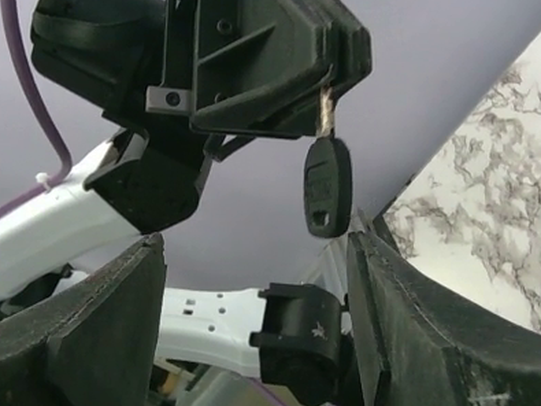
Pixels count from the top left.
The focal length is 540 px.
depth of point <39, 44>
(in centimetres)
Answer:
Approximately 27.5 cm.
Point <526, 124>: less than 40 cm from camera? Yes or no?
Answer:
no
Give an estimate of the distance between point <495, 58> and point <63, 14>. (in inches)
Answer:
22.1 in
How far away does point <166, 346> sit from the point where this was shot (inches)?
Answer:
Depth: 18.4 in.
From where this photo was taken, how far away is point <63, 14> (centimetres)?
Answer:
Looks like 26.7 cm.
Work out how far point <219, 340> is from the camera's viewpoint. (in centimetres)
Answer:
Roughly 45.6 cm.
